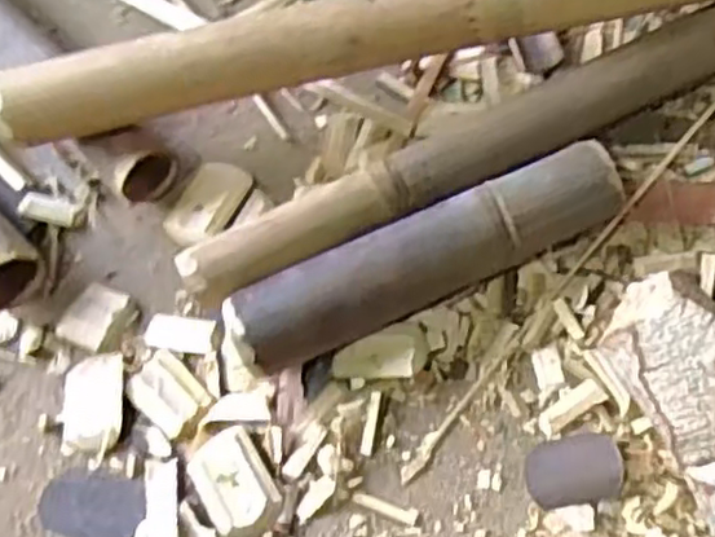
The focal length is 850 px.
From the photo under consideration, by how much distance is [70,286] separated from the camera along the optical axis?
64.3 centimetres

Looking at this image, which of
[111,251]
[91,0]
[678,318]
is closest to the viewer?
[678,318]

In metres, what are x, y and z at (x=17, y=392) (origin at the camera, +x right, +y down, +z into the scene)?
(-0.220, 0.080, 0.613)

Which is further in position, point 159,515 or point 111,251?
point 111,251

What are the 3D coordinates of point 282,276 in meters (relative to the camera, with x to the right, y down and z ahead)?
(-0.044, 0.004, 0.542)

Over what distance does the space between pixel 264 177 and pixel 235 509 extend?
24.0cm

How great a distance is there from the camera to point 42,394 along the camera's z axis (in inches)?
24.02

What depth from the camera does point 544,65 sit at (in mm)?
619

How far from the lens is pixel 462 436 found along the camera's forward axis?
1.780ft

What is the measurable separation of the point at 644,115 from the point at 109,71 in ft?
1.219

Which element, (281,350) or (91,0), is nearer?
(281,350)

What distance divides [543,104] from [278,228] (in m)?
0.198

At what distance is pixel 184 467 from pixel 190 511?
29mm

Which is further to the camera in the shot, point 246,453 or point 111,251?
point 111,251

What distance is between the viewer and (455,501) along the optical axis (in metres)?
0.527

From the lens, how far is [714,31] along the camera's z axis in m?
0.579

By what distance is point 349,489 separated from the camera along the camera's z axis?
1.773 feet

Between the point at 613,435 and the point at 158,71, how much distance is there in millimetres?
374

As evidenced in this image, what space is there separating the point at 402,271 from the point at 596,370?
0.138 metres

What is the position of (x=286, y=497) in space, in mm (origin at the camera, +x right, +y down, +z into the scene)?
(-40, 138, 542)

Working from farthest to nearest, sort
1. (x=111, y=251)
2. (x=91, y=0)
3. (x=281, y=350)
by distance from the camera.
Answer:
1. (x=91, y=0)
2. (x=111, y=251)
3. (x=281, y=350)

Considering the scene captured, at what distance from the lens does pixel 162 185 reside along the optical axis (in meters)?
0.656

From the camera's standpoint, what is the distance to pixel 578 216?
533 millimetres
